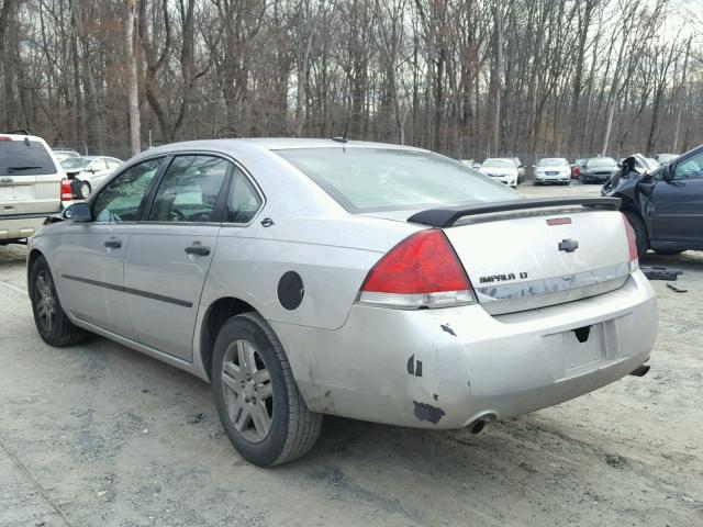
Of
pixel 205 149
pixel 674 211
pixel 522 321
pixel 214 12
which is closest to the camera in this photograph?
pixel 522 321

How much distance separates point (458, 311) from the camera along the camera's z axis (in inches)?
96.5

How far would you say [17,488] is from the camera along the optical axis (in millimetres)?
2949

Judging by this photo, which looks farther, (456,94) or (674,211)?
(456,94)

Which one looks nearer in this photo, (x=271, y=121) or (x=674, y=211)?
(x=674, y=211)

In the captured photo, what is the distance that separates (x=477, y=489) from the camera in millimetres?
2904

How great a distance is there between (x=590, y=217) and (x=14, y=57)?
44071mm

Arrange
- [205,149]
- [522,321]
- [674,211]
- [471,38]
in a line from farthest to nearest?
1. [471,38]
2. [674,211]
3. [205,149]
4. [522,321]

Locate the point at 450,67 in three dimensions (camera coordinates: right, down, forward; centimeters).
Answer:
(698, -1377, 4497)

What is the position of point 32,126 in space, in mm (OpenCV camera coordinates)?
(-20627, -8840, 41406)

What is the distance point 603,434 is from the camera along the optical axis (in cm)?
347

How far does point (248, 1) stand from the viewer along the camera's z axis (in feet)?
108

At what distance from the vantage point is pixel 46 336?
511 cm

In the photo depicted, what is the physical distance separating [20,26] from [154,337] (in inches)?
1683

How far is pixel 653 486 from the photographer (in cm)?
291

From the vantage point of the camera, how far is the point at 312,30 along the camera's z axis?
35844mm

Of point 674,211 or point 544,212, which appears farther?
point 674,211

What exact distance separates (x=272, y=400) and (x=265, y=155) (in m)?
1.24

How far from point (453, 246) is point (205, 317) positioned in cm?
143

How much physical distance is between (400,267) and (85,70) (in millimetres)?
43171

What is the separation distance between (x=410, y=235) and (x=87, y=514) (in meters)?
1.82

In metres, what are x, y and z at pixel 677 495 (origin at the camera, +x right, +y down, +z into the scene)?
(1.44, 1.03, 2.83)

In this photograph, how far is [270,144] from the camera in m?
3.51
